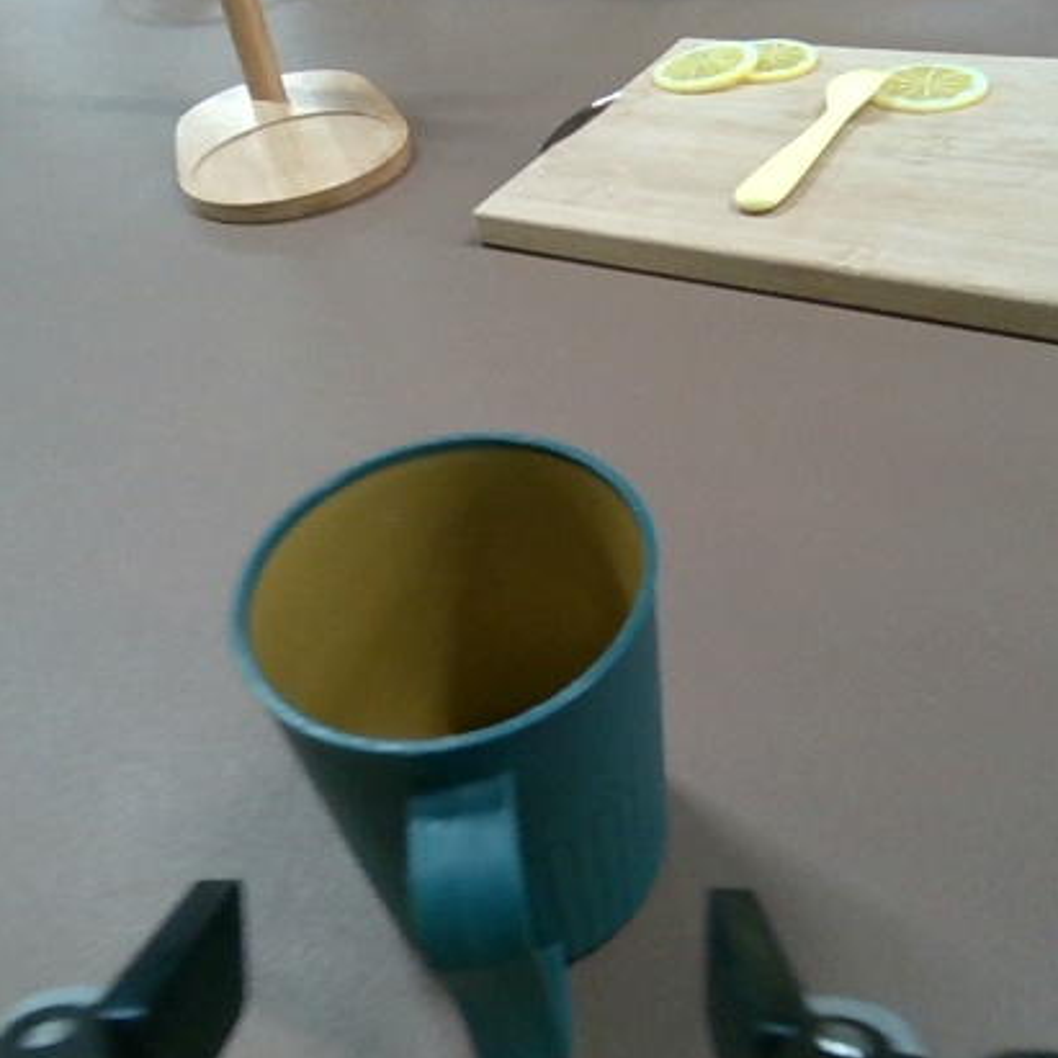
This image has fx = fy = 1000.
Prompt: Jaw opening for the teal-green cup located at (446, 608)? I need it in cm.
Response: I'd say 6.9 cm.

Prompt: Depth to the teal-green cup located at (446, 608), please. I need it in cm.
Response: I'd say 25.0 cm.

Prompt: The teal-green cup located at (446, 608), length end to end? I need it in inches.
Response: I'd guess 4.6 in.

